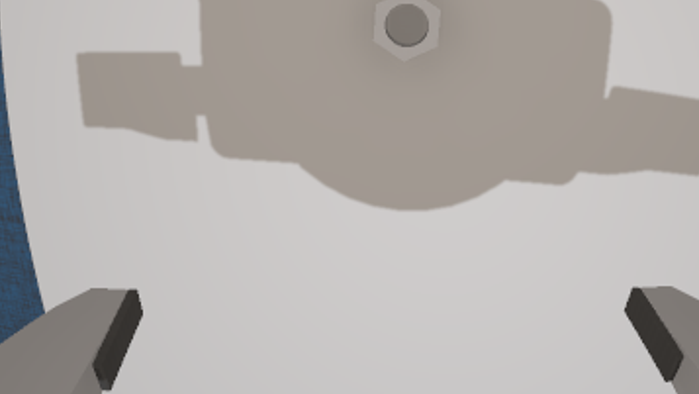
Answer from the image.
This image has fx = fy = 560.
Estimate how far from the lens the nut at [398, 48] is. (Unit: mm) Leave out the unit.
136
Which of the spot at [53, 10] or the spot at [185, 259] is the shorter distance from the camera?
spot at [53, 10]
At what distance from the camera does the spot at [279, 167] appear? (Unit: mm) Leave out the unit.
160
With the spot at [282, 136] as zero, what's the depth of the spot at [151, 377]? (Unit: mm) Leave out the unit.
40
